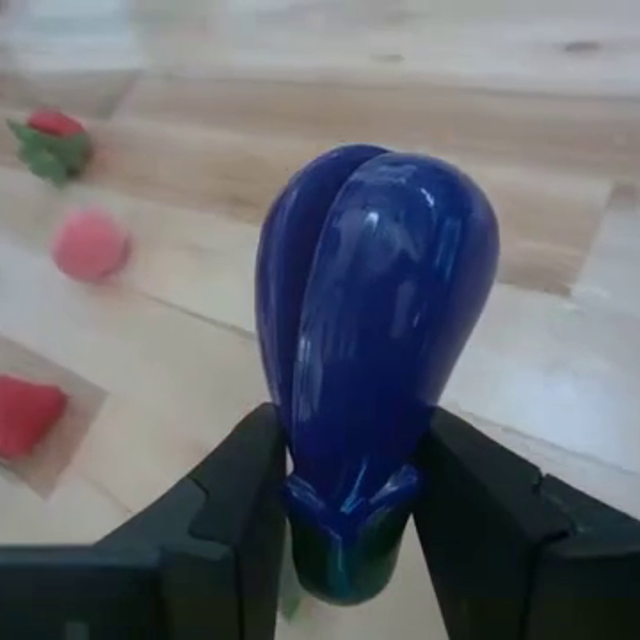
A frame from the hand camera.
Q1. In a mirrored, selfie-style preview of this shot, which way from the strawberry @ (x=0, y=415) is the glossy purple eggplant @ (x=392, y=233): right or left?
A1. left

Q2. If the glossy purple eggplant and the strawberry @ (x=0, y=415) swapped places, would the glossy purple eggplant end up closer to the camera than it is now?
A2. no

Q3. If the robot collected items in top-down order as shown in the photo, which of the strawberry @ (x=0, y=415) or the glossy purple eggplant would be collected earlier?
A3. the glossy purple eggplant

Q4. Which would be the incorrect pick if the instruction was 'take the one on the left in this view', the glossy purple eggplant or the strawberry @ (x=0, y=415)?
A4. the glossy purple eggplant

